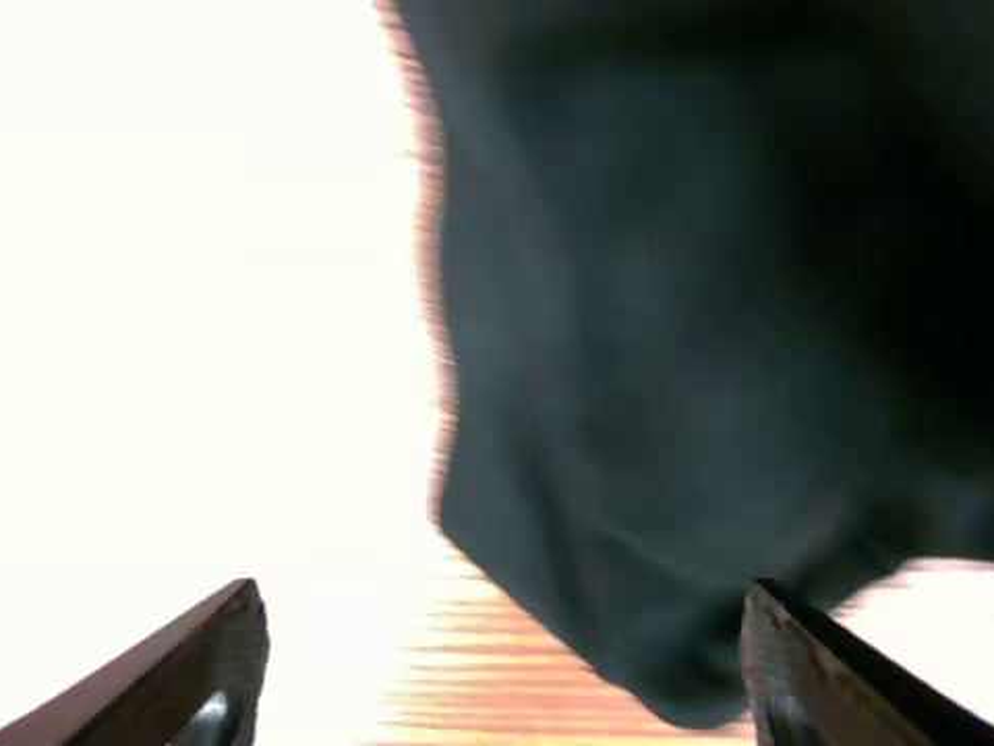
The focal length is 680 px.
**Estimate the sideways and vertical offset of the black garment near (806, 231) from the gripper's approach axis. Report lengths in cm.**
Move the gripper 6.9 centimetres to the right and 3.4 centimetres up.

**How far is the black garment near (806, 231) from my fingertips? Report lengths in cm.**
Around 11.3 centimetres to the black garment near (806, 231).

